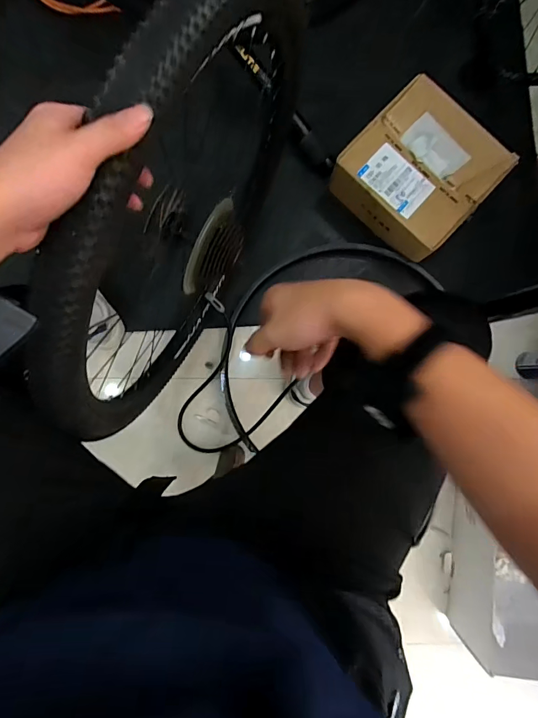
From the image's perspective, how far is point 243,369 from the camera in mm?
922

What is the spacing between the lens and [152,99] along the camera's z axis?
29.3 cm

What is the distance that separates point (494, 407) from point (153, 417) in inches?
31.18

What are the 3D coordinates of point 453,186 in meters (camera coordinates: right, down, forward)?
(0.389, -0.365, 0.860)

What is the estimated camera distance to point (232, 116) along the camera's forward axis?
3.195 ft

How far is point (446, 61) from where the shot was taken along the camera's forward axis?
1030mm

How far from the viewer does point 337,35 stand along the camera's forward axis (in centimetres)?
103.4

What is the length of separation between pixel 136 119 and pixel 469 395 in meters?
0.289

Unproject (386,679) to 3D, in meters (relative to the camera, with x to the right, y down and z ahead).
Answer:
(0.102, 0.278, 0.353)

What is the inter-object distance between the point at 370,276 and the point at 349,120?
0.471 metres

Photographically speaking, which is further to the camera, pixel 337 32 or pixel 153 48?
pixel 337 32

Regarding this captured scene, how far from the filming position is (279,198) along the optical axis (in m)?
0.949

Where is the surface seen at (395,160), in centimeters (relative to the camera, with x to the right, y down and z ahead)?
(26.6, -41.7, 85.4)

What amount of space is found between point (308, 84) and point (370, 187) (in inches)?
16.82

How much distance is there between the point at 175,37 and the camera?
29.6 centimetres

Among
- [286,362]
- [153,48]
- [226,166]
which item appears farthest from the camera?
[226,166]

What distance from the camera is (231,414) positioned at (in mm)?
922

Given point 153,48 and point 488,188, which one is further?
point 488,188

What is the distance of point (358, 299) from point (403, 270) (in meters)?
0.686

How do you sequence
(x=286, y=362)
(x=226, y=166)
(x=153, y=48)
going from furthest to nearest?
(x=226, y=166) → (x=286, y=362) → (x=153, y=48)

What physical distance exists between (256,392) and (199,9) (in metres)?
0.698

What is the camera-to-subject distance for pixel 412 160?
854 mm

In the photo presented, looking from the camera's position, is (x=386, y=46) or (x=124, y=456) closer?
(x=124, y=456)
